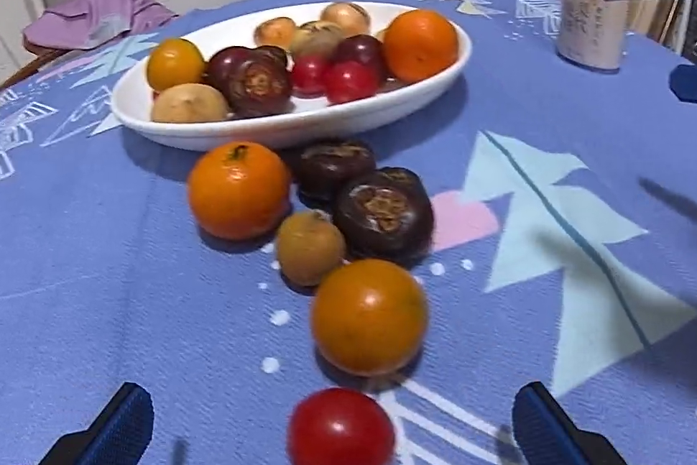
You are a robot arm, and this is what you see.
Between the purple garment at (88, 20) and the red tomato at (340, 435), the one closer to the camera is the red tomato.
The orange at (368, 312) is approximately 36 mm in width.
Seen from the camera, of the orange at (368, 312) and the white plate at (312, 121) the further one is the white plate.
